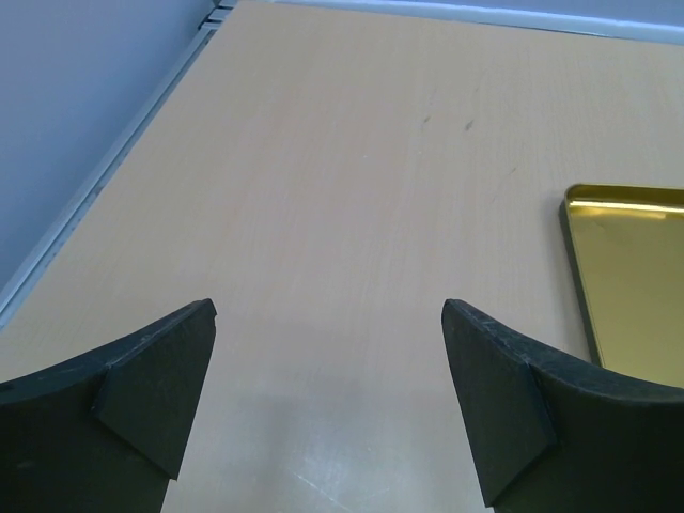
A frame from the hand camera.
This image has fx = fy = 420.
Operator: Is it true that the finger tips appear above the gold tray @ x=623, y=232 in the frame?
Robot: No.
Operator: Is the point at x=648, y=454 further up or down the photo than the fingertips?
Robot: The point at x=648, y=454 is further down in the photo.
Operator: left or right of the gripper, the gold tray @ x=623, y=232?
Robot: right
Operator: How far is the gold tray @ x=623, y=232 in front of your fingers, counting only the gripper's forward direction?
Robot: Looks like 10cm.
